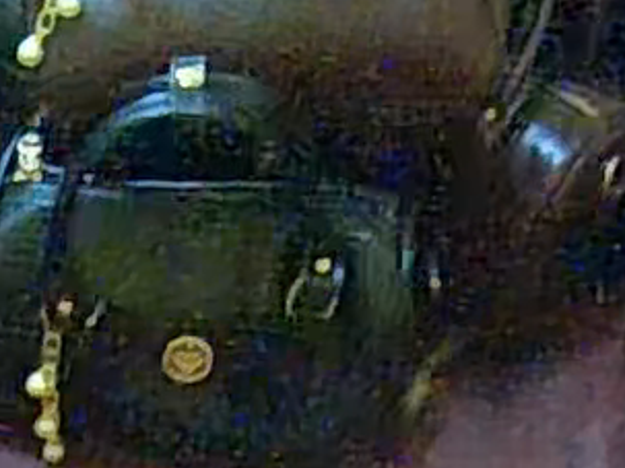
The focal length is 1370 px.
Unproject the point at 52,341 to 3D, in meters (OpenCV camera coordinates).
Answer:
(-0.126, 0.052, 0.661)

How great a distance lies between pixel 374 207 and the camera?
0.703 meters

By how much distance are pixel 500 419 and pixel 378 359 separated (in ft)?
0.252

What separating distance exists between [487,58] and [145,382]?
242 mm

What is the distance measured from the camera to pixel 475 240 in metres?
0.739

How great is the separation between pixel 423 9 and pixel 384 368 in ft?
0.604

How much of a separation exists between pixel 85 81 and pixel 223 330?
14.8 centimetres

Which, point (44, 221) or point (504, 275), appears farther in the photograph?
point (504, 275)

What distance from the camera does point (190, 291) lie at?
0.684 m

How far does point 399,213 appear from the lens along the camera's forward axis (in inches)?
28.04

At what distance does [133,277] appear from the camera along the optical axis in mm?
671

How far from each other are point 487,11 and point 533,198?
4.29 inches

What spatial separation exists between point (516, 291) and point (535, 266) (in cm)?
1.8

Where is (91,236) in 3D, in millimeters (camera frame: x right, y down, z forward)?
(-106, 1, 657)

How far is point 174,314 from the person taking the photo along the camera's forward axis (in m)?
0.687

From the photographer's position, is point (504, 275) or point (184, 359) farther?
point (504, 275)

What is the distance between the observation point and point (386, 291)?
0.712 meters

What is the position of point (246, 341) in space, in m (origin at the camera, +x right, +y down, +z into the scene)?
(-0.034, 0.054, 0.698)

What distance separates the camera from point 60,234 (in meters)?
0.650

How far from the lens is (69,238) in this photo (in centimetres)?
65.2

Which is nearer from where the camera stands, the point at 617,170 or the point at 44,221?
the point at 44,221
